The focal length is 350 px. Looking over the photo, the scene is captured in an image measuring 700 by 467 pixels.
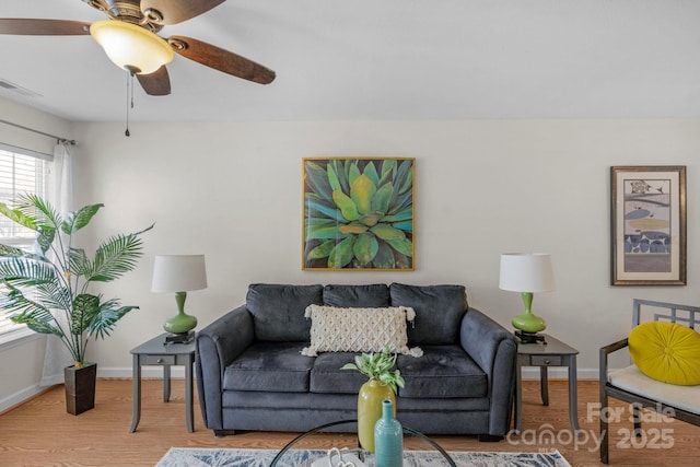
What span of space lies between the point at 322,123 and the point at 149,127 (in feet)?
5.31

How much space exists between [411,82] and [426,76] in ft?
0.42

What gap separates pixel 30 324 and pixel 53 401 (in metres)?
0.77

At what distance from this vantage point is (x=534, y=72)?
7.59 ft

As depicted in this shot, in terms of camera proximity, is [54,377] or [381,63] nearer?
[381,63]

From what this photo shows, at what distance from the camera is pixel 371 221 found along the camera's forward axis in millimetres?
3217

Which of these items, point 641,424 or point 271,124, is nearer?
point 641,424

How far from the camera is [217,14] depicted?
1682 mm

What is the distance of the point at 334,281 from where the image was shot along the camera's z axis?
328cm

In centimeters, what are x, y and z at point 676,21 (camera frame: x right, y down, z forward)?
(164, -107, 178)

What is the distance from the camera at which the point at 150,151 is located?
3309 millimetres

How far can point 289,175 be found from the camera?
329 centimetres

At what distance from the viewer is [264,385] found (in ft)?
7.54

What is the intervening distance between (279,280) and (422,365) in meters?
1.54

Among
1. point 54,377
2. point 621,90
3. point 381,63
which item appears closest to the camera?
point 381,63

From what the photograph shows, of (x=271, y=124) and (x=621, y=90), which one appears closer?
(x=621, y=90)

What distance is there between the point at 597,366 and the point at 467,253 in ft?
5.11

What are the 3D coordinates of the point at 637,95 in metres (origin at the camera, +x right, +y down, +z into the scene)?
(2.18, -1.05, 2.69)

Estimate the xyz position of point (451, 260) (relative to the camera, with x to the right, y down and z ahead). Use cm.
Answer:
(93, 25, 324)

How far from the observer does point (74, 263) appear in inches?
110

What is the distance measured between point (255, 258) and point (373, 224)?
1.14 meters

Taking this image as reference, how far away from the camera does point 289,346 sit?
2.77 meters

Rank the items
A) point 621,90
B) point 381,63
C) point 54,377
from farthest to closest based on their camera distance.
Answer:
point 54,377 > point 621,90 > point 381,63
